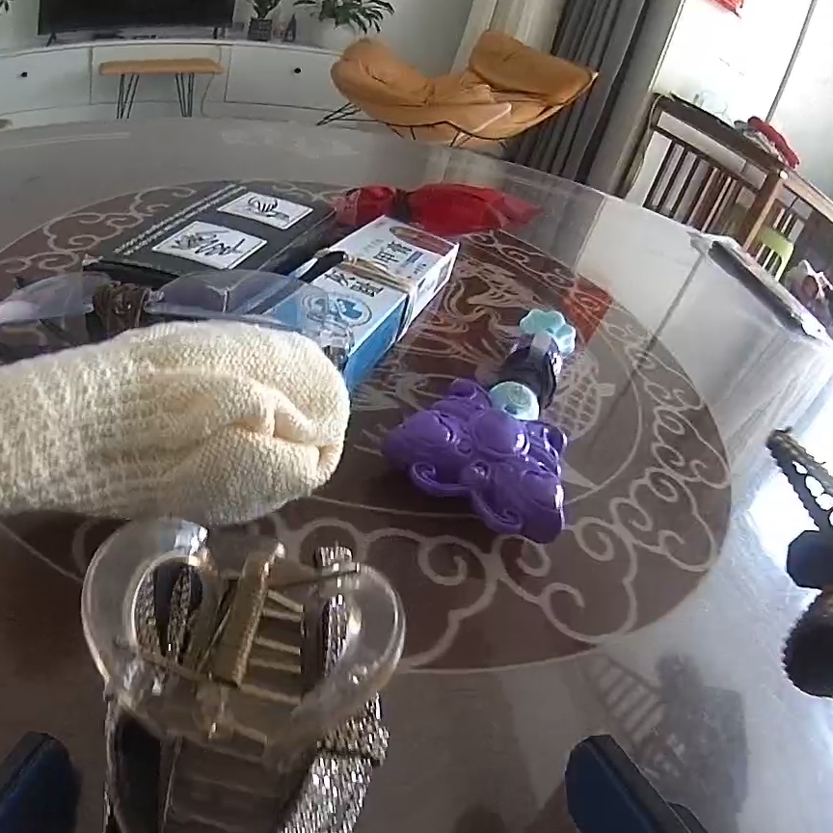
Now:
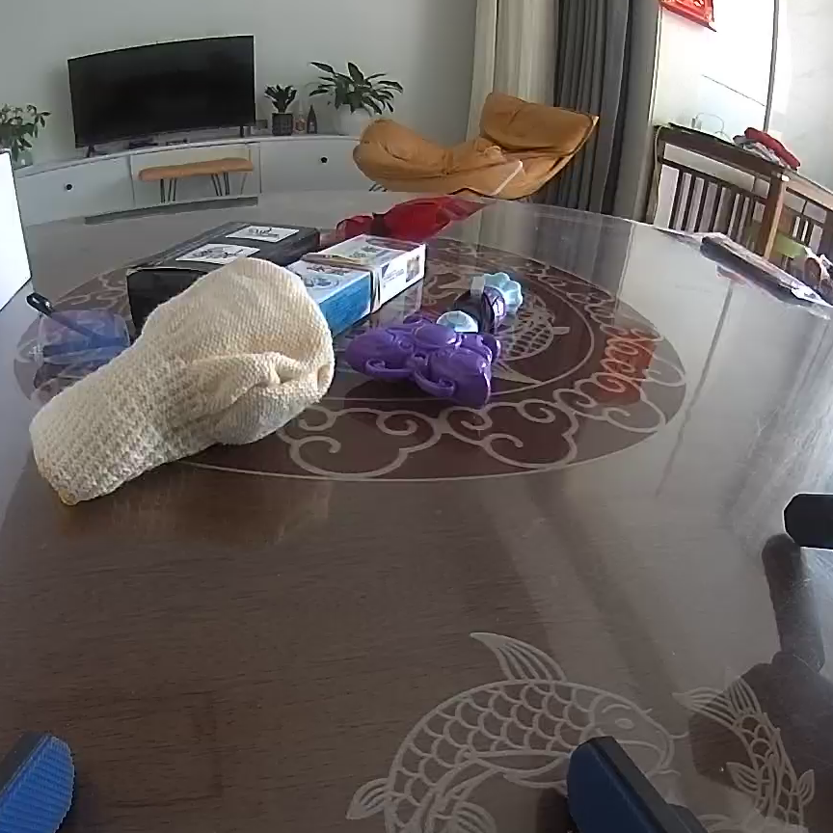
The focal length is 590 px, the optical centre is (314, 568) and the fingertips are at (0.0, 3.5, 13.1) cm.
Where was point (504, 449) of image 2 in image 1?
[565, 612]
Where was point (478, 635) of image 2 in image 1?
out of view
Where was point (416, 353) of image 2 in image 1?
[476, 462]
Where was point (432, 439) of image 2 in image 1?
[486, 593]
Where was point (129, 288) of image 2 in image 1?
[85, 268]
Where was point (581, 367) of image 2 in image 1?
[634, 459]
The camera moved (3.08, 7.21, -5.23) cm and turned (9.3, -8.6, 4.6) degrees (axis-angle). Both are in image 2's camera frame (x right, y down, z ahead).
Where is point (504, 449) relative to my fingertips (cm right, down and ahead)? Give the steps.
In image 1: (565, 612)
Lens distortion: large, but it has little effect on this depth
Without the rotation = (565, 612) rotated by (-9.3, 8.6, -4.6) degrees = (693, 692)
Disparity in y = 692 - 449 = 243 px
Pixels from centre = 692 - 568 = 124 px
Depth = (focal length * move down - pixels from centre * move ahead) / disparity = (590 * 7.21 - 124 * (-5.23)) / 243 = (4253.9 - (-648.52)) / 243 = 4902.42 / 243 = 20.2 cm
Right of the camera ≈ 6.9 cm
Down from the camera ≈ -4.3 cm
Offset = (right, down, depth) - fingertips = (6.9, -4.3, 20.2) - (0.0, 3.5, 13.1) = (6.9, -7.8, 7.1) cm
Between the fingers? no
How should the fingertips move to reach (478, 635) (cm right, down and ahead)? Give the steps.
In image 1: out of view, so can't triangulate
Depth ≈ 14.0 cm
Right of the camera = (x - centre x) * depth / focal length = (478 - 314) * 14.0 / 590 = 3.9 cm
Down from the camera = (y - centre y) * depth / focal length = (635 - 568) * 14.0 / 590 = 1.6 cm
Offset = (right, down, depth) - fingertips = (3.9, 1.6, 14.0) - (0.0, 3.5, 13.1) = (3.9, -1.9, 0.9) cm
Between the fingers? maybe
